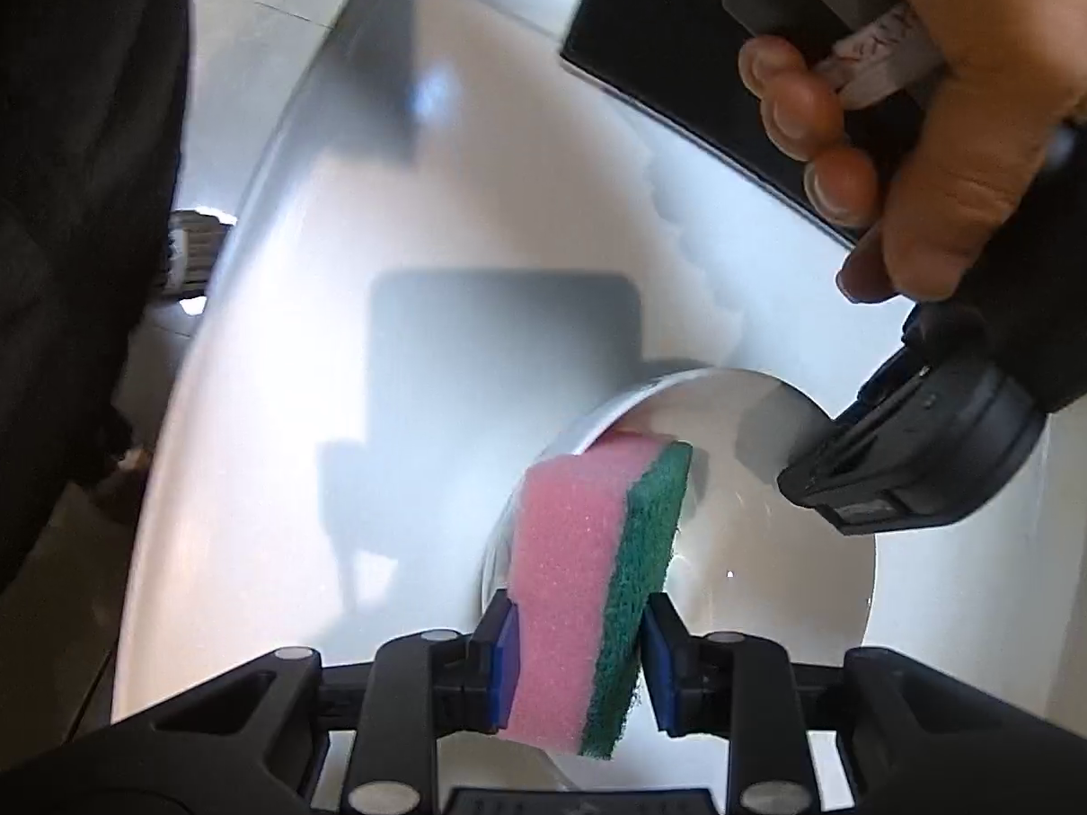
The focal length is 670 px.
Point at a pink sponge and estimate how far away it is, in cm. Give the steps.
Location: (596, 516)
Opposite edges: (510, 573), (643, 602)
Apparent span = sqrt((643 - 510)^2 + (602 - 573)^2) = 136 px
Real span: about 2.7 cm
Depth = focal length * real span / apparent span = 670 * 2.7 / 136 = 13.3 cm
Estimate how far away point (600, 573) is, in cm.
12.6
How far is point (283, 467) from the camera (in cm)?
20.5
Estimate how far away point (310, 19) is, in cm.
91.4
